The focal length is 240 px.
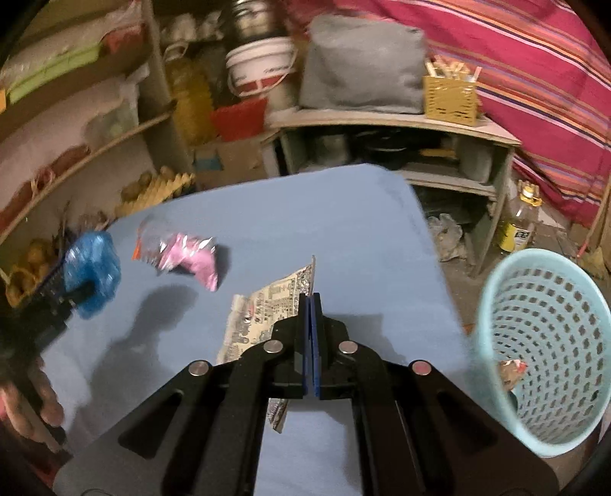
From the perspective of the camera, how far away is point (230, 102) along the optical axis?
0.910m

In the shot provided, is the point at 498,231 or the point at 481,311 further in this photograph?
the point at 498,231

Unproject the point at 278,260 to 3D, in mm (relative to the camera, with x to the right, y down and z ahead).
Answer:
(-34, 22, 293)

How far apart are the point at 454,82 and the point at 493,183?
347 millimetres

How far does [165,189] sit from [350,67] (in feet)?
2.546

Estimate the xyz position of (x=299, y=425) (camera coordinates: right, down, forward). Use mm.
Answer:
(-5, 142, 143)

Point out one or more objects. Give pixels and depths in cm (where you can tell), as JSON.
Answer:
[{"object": "light blue perforated basket", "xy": [546, 343]}, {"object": "oil bottle", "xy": [521, 218]}, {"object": "black-and-white printed wrapper", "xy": [267, 309], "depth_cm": 14.4}, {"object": "pink wrapper", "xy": [195, 260], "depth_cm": 26.8}]

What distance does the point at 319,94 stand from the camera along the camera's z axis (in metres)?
0.782

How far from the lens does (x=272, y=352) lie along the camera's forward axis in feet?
0.239

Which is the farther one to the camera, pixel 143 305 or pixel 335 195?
pixel 335 195

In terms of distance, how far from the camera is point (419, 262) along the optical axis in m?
0.244

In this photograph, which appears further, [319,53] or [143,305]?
[319,53]

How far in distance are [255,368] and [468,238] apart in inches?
40.82

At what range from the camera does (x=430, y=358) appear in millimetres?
162

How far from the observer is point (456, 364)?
0.492 feet

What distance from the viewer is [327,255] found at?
0.285m

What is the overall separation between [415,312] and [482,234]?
748 millimetres

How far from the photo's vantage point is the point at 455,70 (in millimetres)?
443
